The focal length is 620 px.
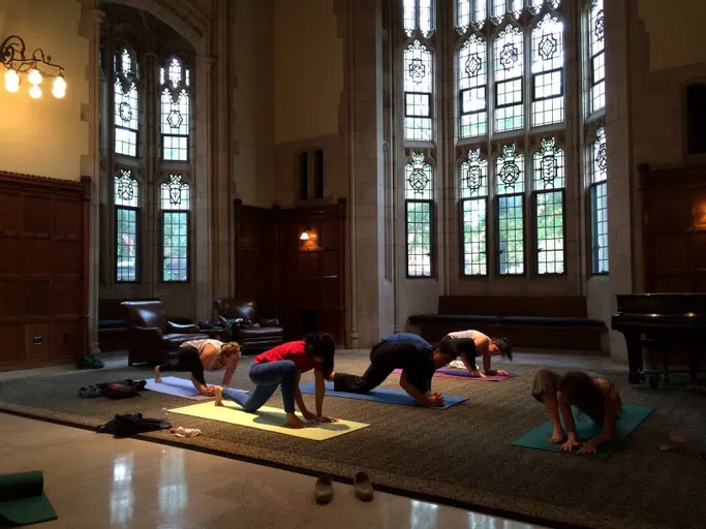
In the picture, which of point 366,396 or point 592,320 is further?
point 592,320

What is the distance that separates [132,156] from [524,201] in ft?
28.2

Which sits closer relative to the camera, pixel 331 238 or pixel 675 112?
pixel 675 112

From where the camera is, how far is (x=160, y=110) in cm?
1430

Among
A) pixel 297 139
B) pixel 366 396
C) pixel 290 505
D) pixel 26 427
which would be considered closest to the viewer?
pixel 290 505

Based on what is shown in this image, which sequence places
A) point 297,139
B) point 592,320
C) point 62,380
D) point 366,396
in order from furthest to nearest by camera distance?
point 297,139
point 592,320
point 62,380
point 366,396

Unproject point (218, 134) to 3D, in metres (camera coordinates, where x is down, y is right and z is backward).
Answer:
(-2.52, -2.61, -12.00)

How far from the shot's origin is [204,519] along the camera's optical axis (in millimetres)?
3098

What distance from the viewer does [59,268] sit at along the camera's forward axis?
909 centimetres

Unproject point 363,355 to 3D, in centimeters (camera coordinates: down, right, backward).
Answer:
(158, 18, -1066)

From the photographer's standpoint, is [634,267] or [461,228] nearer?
[634,267]

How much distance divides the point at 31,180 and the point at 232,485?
6.77 meters

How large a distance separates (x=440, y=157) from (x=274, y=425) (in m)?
9.35

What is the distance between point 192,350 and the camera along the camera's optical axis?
6.34 metres

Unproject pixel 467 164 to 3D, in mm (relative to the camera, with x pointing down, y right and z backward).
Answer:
(-2136, 2456, -13219)

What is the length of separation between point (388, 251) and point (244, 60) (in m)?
4.86

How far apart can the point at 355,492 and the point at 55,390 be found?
491 centimetres

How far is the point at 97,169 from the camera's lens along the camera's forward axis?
967cm

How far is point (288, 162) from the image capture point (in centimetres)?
1296

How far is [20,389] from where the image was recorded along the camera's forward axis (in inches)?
282

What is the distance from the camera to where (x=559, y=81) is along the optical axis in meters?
12.1

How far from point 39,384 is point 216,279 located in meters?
4.64

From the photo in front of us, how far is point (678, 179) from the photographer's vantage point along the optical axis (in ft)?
28.1
